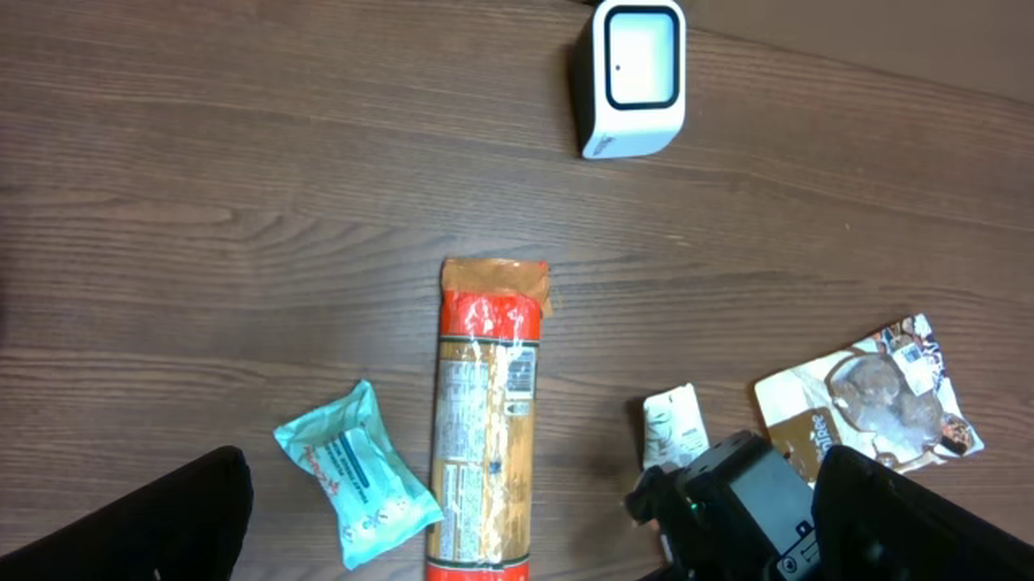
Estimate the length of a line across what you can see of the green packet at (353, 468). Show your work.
Physical size ≈ 12.6 cm
Opposite edges: (320, 408), (396, 544)
Apparent size = √((396 - 320)² + (544 - 408)²) = 156 px
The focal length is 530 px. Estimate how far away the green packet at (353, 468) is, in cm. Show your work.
Distance from the camera = focal length · physical size / apparent size = 530 · 12.6 / 156 = 42.8 cm
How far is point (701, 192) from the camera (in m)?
0.548
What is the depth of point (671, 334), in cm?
52.1
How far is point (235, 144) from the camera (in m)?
0.445
